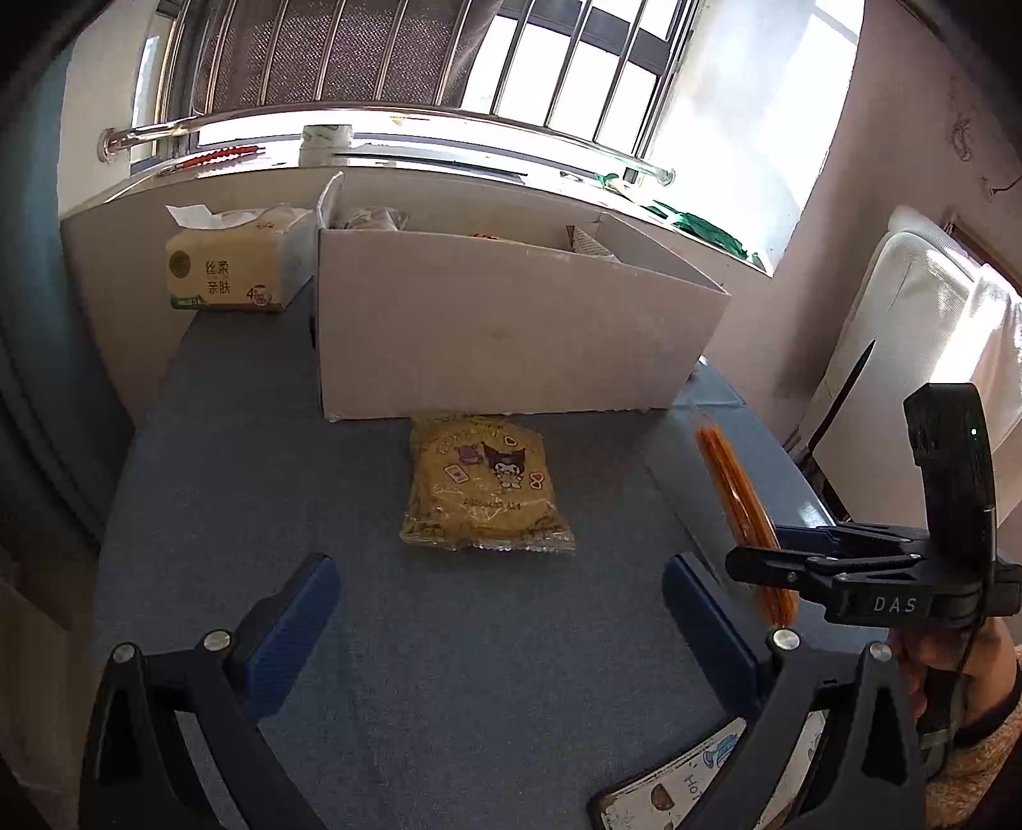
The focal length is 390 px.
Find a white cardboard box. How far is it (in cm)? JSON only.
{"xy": [511, 332], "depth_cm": 21.5}
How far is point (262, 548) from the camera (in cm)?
16.0
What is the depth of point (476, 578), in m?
0.181
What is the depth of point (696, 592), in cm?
8.6
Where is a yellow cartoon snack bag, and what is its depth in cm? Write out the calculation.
Location: (485, 485)
Opposite edges: (411, 482), (552, 484)
Apparent span = √((552 - 411)² + (484 - 482)²) = 141 px
Physical span ≈ 7.6 cm
Distance from the camera = focal length × physical span / apparent span = 390 × 7.6 / 141 = 21.0 cm
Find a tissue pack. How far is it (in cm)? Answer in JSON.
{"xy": [225, 269], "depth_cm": 25.3}
